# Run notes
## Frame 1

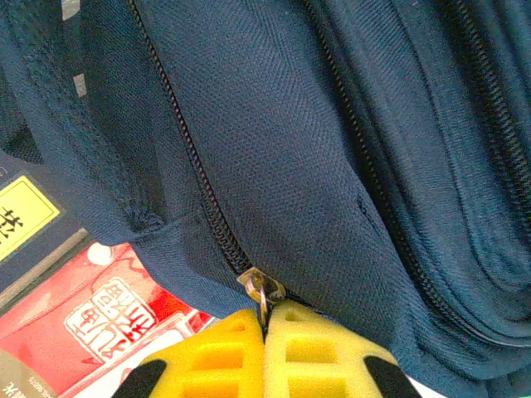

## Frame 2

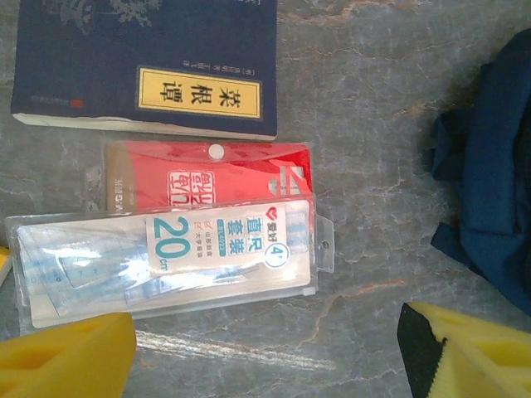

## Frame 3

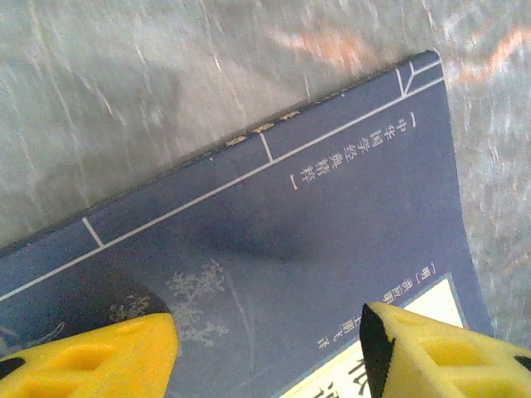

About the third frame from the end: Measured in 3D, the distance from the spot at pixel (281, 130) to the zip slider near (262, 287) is 0.042 m.
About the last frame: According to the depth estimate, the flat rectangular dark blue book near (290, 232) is 0.102 m from the camera.
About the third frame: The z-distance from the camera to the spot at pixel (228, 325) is 0.101 m.
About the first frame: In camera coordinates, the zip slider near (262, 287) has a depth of 0.089 m.
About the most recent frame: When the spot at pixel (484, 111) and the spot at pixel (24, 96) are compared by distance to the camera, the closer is the spot at pixel (24, 96).
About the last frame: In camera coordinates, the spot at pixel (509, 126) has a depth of 0.139 m.
